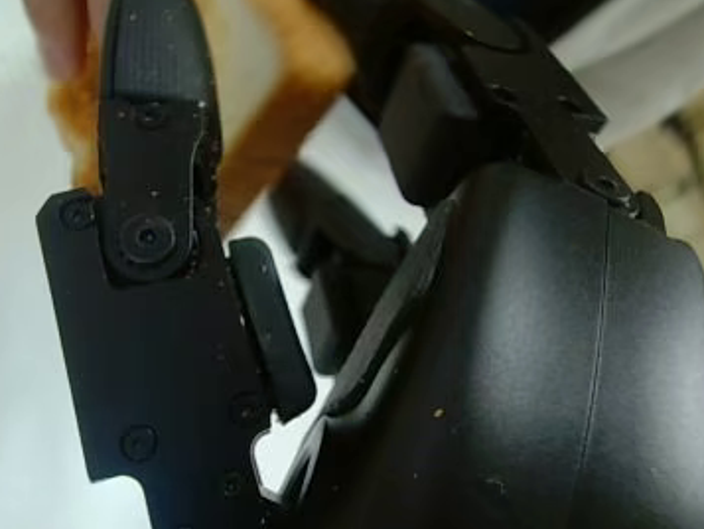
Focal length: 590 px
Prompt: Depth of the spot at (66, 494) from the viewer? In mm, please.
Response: 207

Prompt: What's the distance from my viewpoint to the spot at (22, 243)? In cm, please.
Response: 22.9

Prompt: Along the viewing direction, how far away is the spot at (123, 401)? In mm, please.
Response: 69

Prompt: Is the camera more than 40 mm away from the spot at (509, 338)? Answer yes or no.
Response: yes

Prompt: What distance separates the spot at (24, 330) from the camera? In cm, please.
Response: 21.8

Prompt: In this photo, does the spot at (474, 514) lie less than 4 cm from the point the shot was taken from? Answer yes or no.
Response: no

